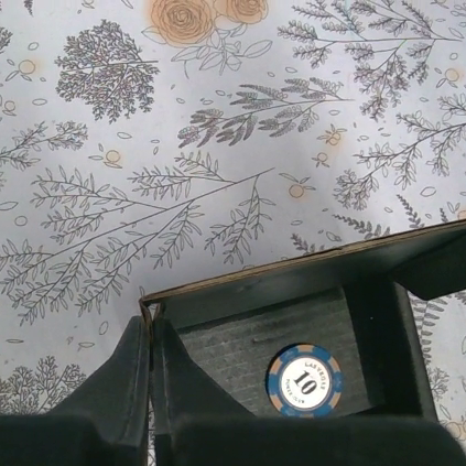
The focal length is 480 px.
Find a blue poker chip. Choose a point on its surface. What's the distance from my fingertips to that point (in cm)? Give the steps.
Where the fingertips would meet: at (156, 329), depth ≈ 14.9 cm
Blue poker chip: at (302, 380), depth ≈ 24.3 cm
Ahead = object depth - fingertip depth = 24.3 - 14.9 = 9.4 cm
Right of the fingertips ≈ 7.4 cm
Down from the fingertips ≈ 3.8 cm
Total distance = √(ahead² + right² + down²) = √(9.4² + 7.4² + 3.8²) = 12.6 cm
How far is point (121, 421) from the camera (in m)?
0.07
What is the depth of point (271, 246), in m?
0.27
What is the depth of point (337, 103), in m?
0.29
